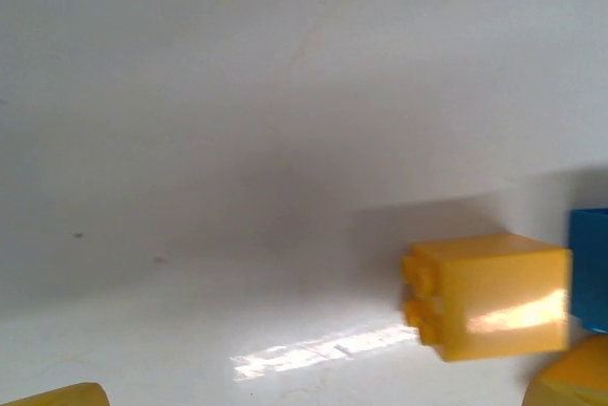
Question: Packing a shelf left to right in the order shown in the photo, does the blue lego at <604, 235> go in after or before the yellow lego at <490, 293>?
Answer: after

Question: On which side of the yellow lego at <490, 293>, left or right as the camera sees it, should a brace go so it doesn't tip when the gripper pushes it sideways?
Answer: right

